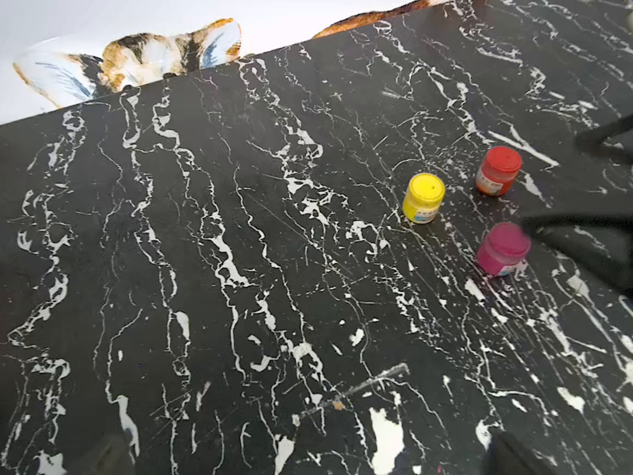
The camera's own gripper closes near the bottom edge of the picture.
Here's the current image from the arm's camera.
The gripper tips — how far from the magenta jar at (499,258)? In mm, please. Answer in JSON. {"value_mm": 263}
